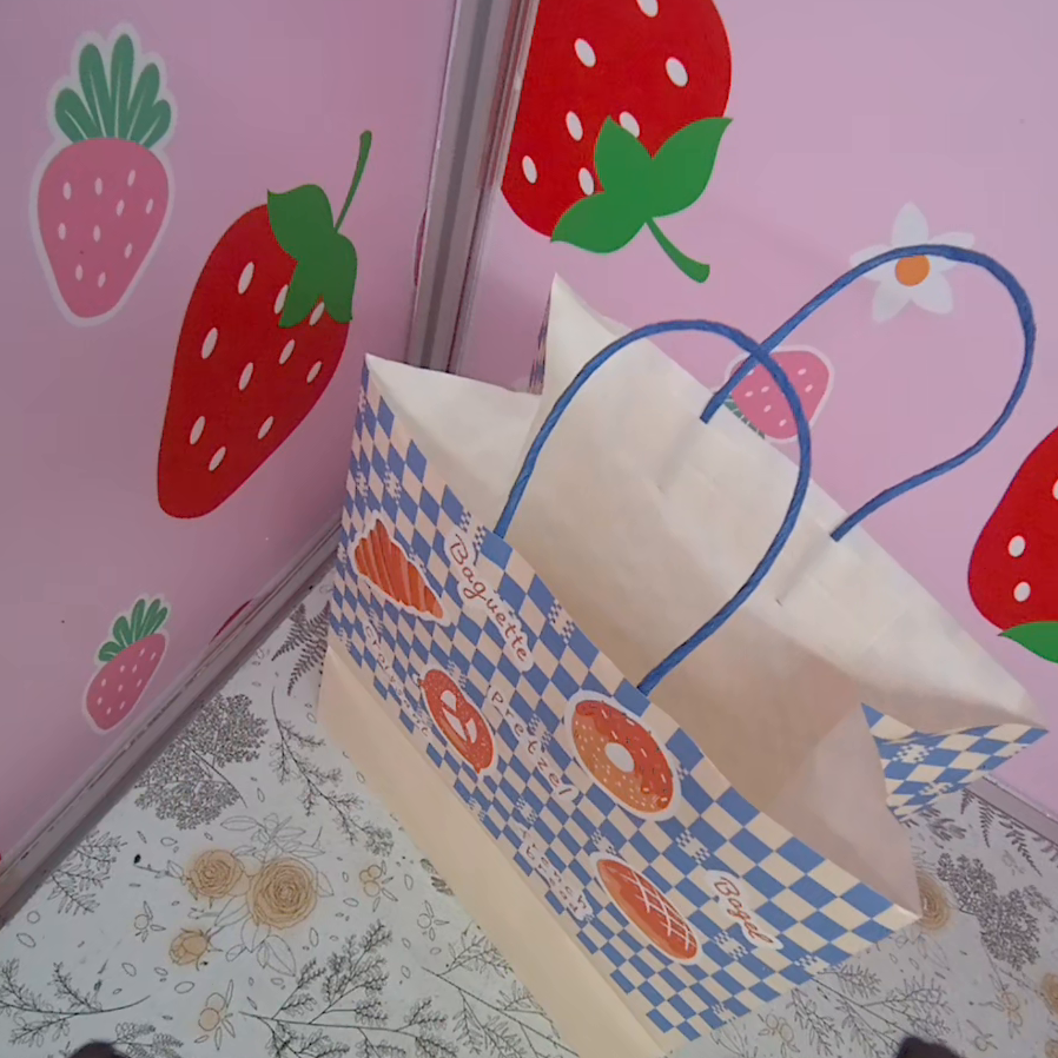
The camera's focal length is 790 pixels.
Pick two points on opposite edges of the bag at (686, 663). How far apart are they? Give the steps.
True span ≈ 33.8 cm
Endpoints: (326, 671), (990, 658)
Span in the image = √((990 - 326)² + (671 - 658)²) = 664 px
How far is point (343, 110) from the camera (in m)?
0.41
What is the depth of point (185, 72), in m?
0.31
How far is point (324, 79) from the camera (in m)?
0.39
